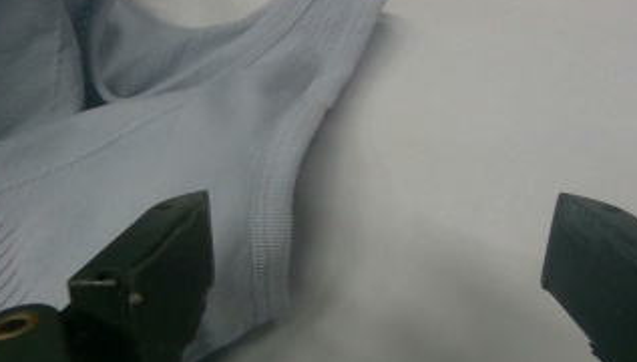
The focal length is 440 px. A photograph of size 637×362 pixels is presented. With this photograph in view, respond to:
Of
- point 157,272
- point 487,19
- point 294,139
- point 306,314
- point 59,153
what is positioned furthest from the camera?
point 487,19

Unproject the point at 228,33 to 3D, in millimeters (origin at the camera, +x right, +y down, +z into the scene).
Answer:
(-48, -79, 238)

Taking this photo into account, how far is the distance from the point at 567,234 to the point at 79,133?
0.722 ft

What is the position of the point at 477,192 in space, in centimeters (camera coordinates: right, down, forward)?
(6.8, 0.5, 18.3)

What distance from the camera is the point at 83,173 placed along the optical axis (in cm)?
20.6

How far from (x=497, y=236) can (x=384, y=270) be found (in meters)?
0.047

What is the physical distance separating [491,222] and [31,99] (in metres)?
0.241

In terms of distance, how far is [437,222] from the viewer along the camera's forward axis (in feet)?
0.583

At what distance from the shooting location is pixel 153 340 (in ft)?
0.227

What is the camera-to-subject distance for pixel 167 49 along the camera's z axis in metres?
0.245

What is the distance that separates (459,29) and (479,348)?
0.179 metres

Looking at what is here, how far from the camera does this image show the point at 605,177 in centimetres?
17.8

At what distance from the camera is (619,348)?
71 millimetres

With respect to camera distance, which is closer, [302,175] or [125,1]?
[302,175]

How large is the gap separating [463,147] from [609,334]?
133 mm

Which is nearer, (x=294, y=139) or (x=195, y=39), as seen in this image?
(x=294, y=139)

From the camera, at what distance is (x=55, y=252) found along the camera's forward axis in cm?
18.6

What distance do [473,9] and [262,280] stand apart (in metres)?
0.205

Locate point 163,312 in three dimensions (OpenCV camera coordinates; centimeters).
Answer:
(-2.6, 2.2, 7.3)

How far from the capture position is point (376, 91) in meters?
0.228

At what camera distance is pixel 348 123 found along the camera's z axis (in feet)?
0.714

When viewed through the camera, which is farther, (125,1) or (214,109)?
(125,1)

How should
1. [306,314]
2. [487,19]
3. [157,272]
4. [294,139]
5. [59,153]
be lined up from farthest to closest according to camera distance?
[487,19], [59,153], [294,139], [306,314], [157,272]
